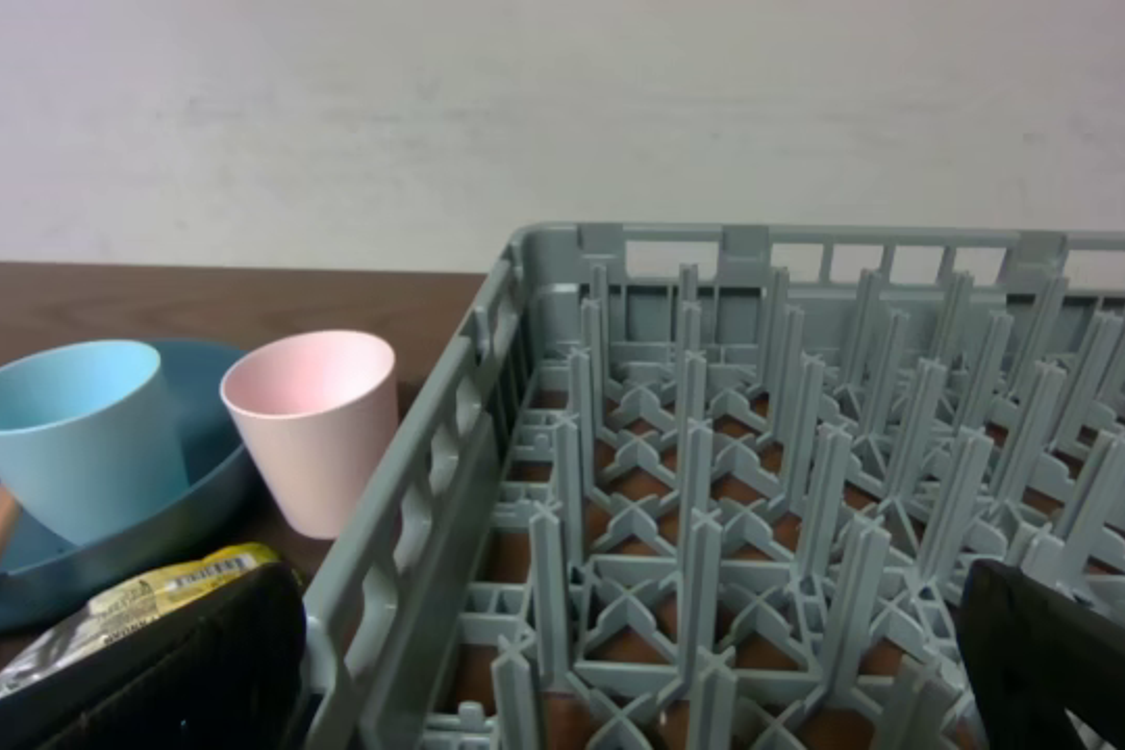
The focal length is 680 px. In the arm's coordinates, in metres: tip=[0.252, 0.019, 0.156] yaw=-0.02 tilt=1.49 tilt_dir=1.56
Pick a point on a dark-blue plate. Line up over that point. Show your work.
Dark-blue plate: at (55, 573)
Going straight down, the gripper lands: below the image
Error right in the image ≈ -0.223 m
Error up in the image ≈ 0.121 m
Image right, in the arm's axes = (cos(yaw), sin(yaw)) = (cos(-0.02), sin(-0.02)) = (1.000, -0.020)
Image up, in the arm's axes = (-sin(yaw), cos(yaw)) = (0.020, 1.000)
Move = error right × image right + error up × image up = -0.223 × (1.000, -0.020) + 0.121 × (0.020, 1.000) = (-0.221, 0.125) m
Goal = tip + move = (0.252, 0.019) + (-0.221, 0.125) = (0.031, 0.144) m
Length of the move = √((-0.221)² + 0.125²) = 0.254 m
Lined up already (within 0.02 m)? 0.254 ≥ 0.02, so no
